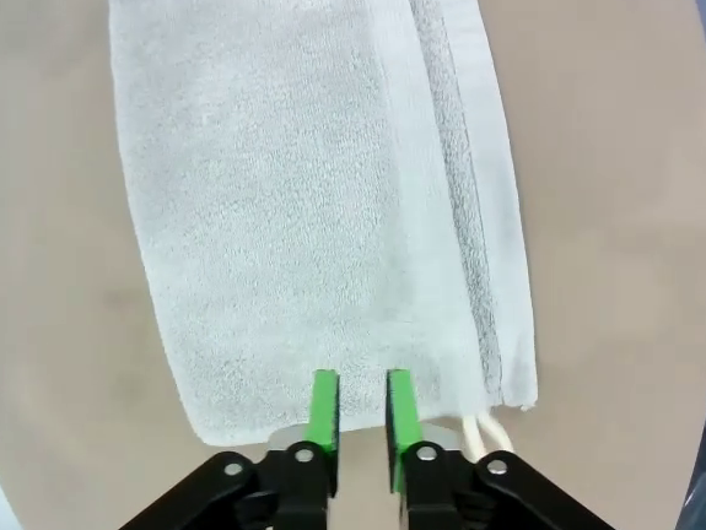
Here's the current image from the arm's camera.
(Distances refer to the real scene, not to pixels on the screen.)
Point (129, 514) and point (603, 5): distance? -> 43.6 cm
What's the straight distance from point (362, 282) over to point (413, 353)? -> 4.1 cm
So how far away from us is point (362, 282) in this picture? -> 20.4 cm
